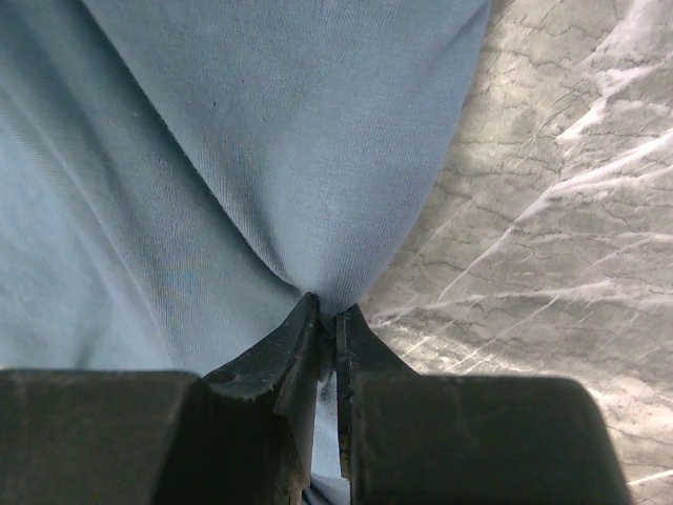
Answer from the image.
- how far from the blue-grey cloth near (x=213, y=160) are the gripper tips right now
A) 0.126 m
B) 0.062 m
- B
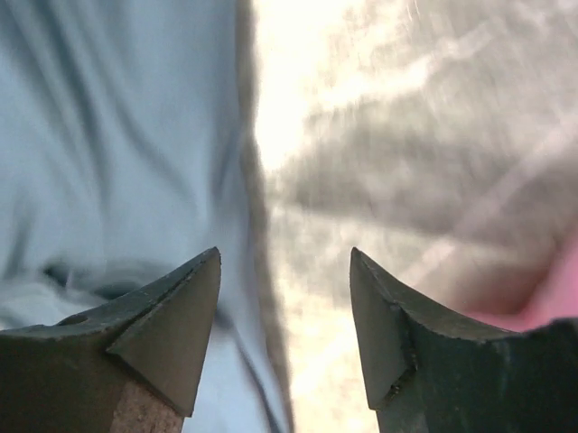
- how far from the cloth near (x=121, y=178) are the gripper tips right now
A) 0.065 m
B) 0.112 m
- B
